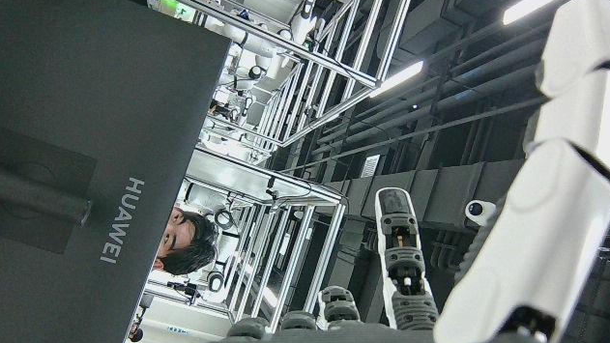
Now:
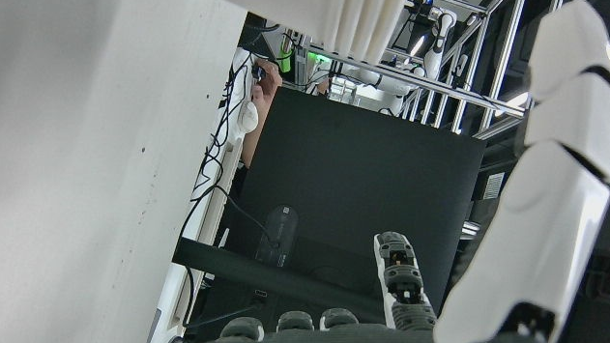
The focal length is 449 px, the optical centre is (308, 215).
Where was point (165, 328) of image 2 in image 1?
out of view
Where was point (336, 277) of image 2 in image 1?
[43, 177]
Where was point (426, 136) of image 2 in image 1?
[164, 26]
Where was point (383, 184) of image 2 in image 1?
[108, 74]
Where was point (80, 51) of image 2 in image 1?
out of view
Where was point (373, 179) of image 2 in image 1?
[97, 67]
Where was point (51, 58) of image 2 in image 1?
out of view
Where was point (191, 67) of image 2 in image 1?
out of view
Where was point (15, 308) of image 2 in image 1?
out of view
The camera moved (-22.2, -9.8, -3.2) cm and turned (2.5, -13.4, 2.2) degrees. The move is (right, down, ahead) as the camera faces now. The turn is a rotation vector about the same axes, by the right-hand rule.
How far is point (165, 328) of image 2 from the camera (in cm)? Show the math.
In image 1: out of view, so can't triangulate
Depth: about 87.9 cm
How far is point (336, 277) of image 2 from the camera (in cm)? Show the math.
In image 1: (43, 177)
Lens distortion: small
Without the rotation = (43, 177) rotated by (-2.5, 13.4, -2.2) degrees = (169, 207)
Shift in x = 169 - 336 = -167 px
Pixels from centre = 169 - 308 = -139 px
Depth = (focal length * move right - pixels from centre * move ahead) / shift = (449 * (-22.2) - (-139) * (-3.2)) / (-167) = (-9967.8 - 444.8) / (-167) = -10412.6 / (-167) = 62.4 cm
